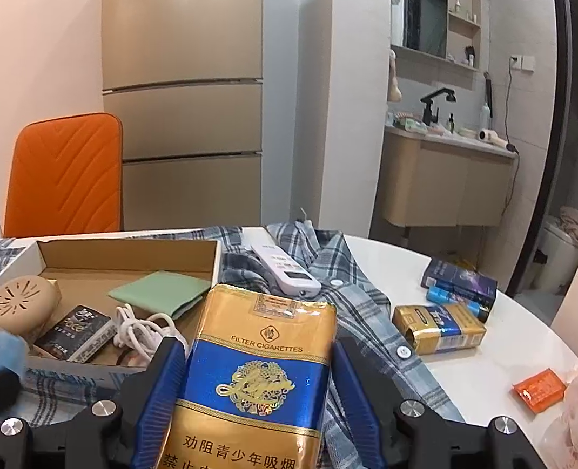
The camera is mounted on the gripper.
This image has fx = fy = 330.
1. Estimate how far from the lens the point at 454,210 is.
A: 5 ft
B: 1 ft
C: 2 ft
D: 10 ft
A
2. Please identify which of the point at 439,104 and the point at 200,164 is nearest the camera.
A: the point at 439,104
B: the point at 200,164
B
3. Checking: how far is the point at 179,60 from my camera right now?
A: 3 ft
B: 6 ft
A
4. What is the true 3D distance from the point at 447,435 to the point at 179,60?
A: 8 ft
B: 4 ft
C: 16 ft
B
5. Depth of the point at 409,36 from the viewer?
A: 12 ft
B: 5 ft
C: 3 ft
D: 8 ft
B
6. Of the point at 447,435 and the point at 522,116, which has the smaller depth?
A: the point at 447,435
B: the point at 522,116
A
